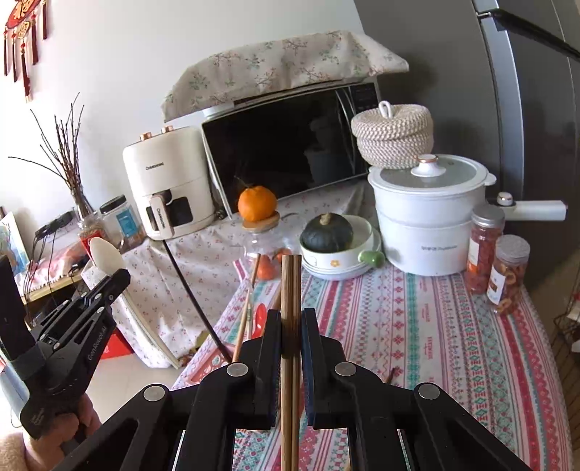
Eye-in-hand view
> Which is closest to the camera between the white pot at <428, 224> and pixel <249, 101>?
The white pot at <428, 224>.
> From this vantage point, how far off is the table at <435, 344>?
Roughly 34.2 cm.
> quick q: pixel <499, 299> farther from cam than pixel <271, 195>? (Y/N)
N.
> How far does pixel <96, 213> lie from the point of view of this shot?
Roughly 68.3 cm.
> Point to a squash.
<337, 242>
